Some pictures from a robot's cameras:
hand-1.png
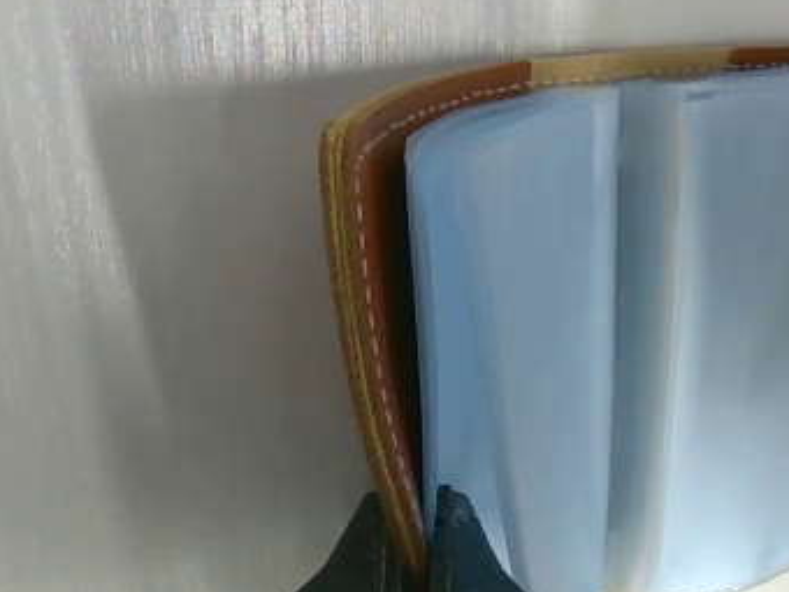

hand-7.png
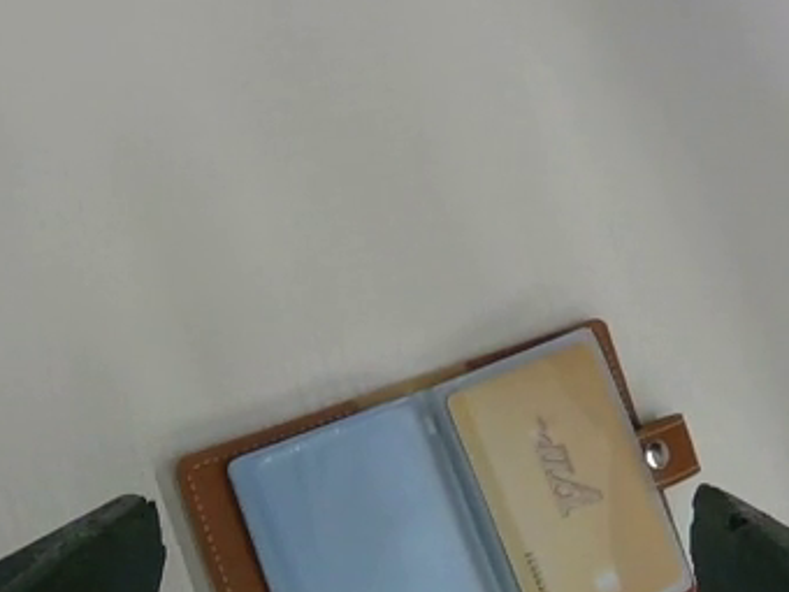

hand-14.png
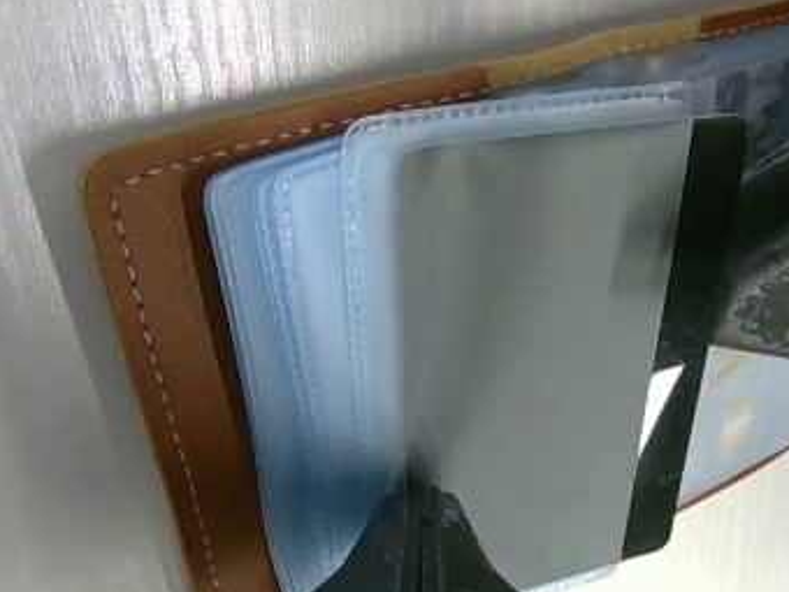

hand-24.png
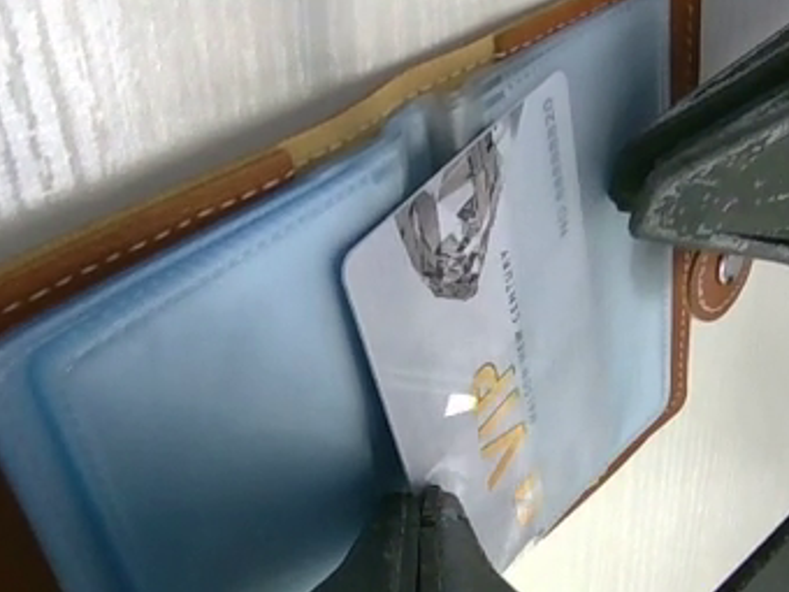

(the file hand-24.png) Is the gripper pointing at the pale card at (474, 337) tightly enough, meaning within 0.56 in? No.
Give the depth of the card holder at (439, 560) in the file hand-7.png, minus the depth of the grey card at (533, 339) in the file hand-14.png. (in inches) 4.9
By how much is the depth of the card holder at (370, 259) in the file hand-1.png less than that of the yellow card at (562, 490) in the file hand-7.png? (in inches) 7.4
